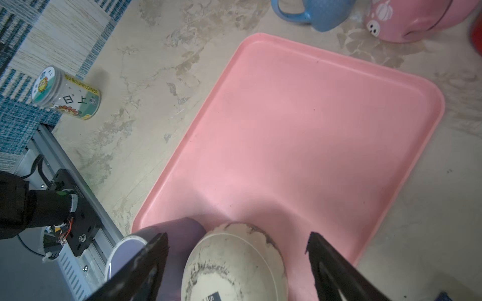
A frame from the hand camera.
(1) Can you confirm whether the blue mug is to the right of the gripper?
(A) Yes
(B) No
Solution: (A)
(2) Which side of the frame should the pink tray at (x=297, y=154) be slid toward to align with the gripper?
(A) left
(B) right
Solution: (A)
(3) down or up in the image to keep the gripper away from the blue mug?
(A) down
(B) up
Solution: (A)
